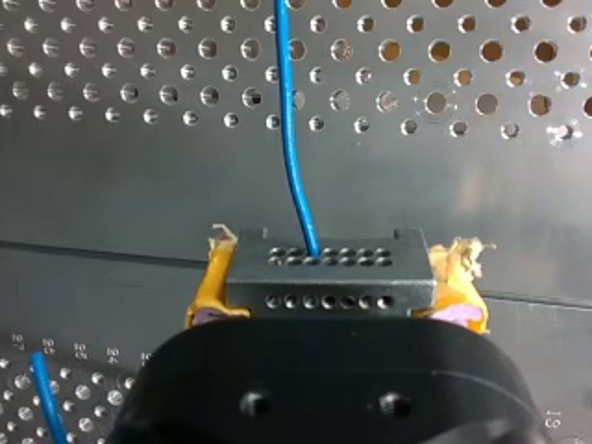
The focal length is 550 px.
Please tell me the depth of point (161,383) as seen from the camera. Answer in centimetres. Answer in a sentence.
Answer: Its depth is about 7.8 cm.
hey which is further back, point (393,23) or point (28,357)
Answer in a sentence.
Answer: I'd go with point (28,357).
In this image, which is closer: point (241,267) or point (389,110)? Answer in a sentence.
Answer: The closer one is point (241,267).
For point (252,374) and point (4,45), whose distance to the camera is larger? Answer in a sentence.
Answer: Point (4,45), it's more distant.
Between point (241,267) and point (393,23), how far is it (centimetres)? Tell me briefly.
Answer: Best guess: 14.9 cm.
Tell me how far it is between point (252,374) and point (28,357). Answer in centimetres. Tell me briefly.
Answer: Just about 28.4 cm.
